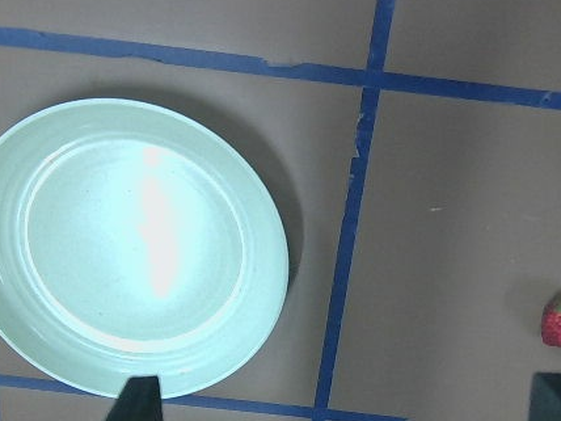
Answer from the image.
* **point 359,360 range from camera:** 414 mm
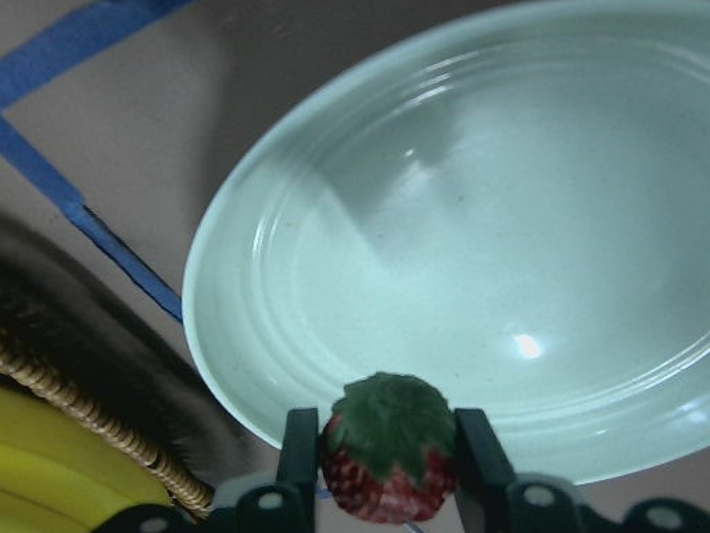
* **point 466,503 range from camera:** 133 mm
